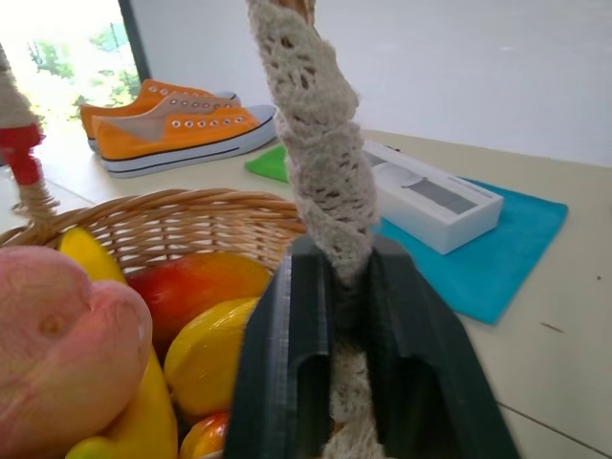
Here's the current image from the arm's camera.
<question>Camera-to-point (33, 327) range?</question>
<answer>Around 4.7 in</answer>
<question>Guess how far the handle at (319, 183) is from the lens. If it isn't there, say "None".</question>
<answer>Around 2.8 in</answer>
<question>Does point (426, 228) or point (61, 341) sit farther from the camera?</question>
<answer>Point (426, 228)</answer>
